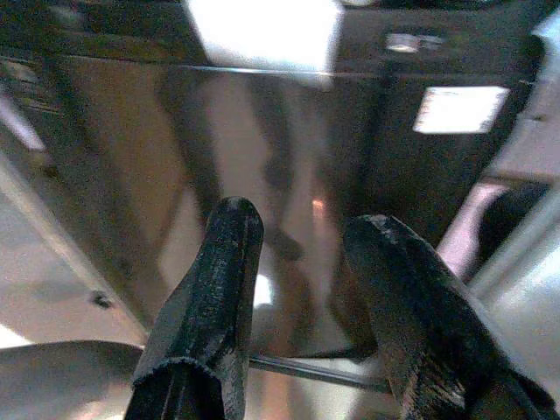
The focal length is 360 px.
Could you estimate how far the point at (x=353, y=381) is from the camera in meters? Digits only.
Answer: 0.809
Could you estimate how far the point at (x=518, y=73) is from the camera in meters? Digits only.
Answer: 0.291
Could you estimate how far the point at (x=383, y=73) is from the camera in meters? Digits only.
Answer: 0.301
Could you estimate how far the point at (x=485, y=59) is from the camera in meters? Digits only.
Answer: 0.287
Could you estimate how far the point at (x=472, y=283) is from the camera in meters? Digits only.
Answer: 0.441
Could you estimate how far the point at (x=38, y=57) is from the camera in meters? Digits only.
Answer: 0.363
